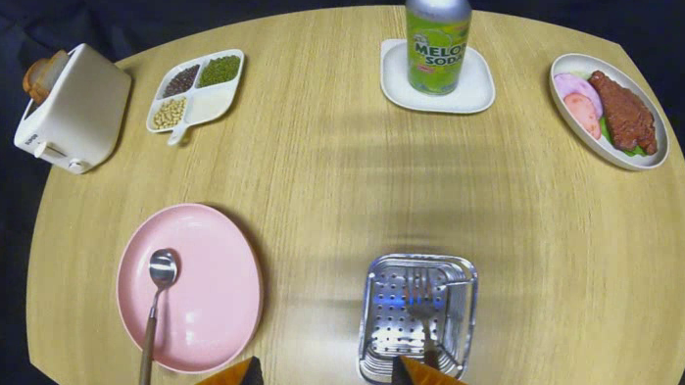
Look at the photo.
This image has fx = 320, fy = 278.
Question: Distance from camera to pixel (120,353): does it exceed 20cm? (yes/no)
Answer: yes

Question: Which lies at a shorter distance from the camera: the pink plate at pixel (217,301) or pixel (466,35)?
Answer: pixel (466,35)

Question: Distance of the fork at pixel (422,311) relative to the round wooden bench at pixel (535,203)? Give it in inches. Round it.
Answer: 7

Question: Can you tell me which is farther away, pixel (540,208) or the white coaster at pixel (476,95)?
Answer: white coaster at pixel (476,95)

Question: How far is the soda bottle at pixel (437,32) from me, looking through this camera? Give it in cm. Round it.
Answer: 25

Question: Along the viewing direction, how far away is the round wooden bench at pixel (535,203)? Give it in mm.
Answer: 288

